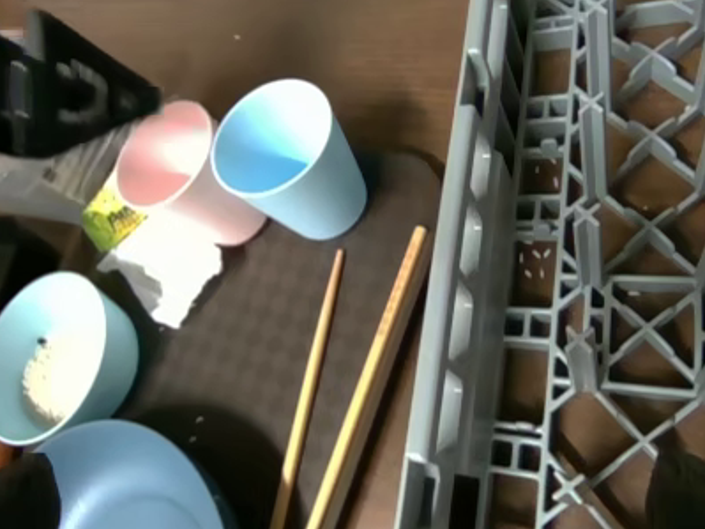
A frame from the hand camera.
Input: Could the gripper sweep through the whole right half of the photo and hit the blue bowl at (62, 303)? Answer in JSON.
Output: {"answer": "no"}
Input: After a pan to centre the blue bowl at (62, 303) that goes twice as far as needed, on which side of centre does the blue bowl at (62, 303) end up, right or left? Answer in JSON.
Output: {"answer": "right"}
